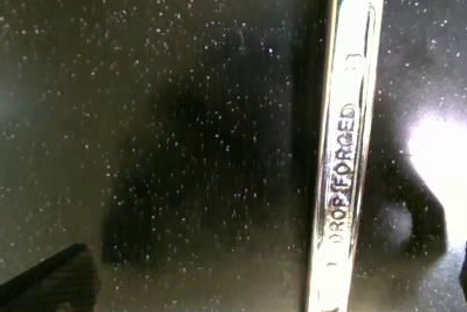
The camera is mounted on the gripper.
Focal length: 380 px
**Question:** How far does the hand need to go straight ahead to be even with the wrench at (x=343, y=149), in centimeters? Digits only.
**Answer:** 1.4

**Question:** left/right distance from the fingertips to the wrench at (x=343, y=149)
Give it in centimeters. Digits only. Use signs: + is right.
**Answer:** 1.7

